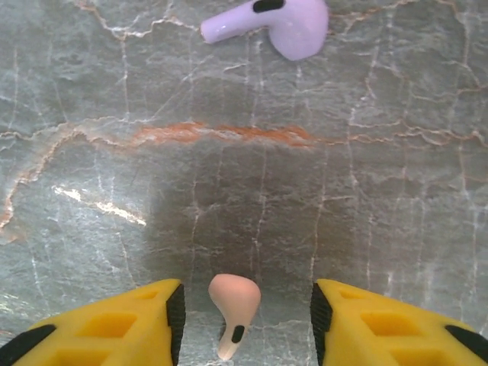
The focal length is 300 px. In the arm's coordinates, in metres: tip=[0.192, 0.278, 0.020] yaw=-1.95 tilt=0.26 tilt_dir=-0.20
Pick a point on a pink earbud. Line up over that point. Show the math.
Pink earbud: pixel (233, 300)
Where the gripper would land: (248, 292)
Offset right in the picture ~ -0.005 m
Offset up in the picture ~ -0.001 m
Picture right, in the arm's axes = (cos(yaw), sin(yaw)) = (cos(-1.95), sin(-1.95)) = (-0.370, -0.929)
Picture up, in the arm's axes = (-sin(yaw), cos(yaw)) = (0.929, -0.370)
Move = offset right * picture right + offset up * picture up = -0.005 * (-0.370, -0.929) + (-0.001) * (0.929, -0.370) = (0.001, 0.005) m
New position = tip + move = (0.192, 0.278) + (0.001, 0.005) = (0.193, 0.283) m
Length of the move = sqrt(0.001**2 + 0.005**2) = 0.005 m
Already lined up (within 0.02 m)? 0.005 < 0.02, so yes
